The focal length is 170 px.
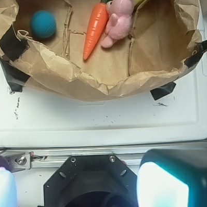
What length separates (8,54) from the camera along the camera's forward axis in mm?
159

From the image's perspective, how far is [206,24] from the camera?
12.81 inches

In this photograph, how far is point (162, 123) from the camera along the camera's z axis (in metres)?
0.299

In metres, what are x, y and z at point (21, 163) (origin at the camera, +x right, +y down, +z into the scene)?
(-0.129, 0.096, 0.253)

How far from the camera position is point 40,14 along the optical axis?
244 millimetres

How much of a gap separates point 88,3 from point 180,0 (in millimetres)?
150

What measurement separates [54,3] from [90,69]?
13.1 centimetres

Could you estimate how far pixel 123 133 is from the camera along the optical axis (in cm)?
28.7

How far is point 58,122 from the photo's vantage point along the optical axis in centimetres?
27.1

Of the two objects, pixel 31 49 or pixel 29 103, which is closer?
pixel 31 49

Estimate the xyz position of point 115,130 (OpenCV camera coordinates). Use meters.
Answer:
(0.019, 0.043, 0.285)

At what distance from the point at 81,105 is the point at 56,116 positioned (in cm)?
4.5

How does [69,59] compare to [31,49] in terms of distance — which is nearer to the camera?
[31,49]

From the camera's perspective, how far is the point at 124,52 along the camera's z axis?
30.0cm

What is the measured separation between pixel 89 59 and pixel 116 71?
0.159 feet

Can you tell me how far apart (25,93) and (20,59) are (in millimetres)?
114

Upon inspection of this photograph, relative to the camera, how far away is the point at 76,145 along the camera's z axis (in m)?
0.274

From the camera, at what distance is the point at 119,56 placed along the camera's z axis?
11.75 inches

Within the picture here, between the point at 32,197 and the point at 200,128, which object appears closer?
the point at 32,197

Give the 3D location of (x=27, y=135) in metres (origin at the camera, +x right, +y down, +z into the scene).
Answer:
(-0.122, 0.053, 0.261)

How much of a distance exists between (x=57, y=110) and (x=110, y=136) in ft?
0.315

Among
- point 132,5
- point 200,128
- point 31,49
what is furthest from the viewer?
point 200,128

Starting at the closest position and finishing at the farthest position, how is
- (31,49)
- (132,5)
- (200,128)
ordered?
1. (31,49)
2. (132,5)
3. (200,128)
